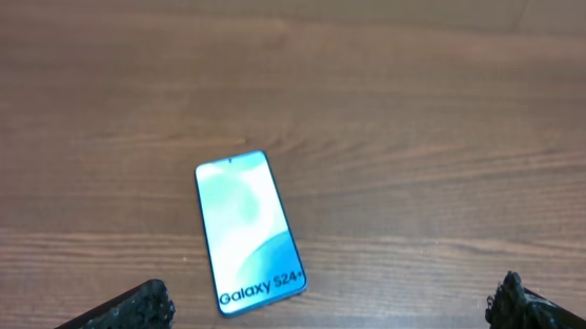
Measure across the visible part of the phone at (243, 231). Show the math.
Actual span ≈ 7.3 cm
Opposite edges: (207, 243), (286, 217)
Apparent span = √((286 − 207)² + (243 − 217)²) = 83 px
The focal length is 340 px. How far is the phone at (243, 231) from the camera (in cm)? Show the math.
Distance from the camera = focal length × actual span / apparent span = 340 × 7.3 / 83 = 29.9 cm
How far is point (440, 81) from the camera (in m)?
0.465
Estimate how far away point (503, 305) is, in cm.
9.7
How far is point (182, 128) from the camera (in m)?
0.388
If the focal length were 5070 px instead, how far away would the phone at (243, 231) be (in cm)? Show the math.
Distance from the camera = focal length × actual span / apparent span = 5070 × 7.3 / 83 = 445.9 cm
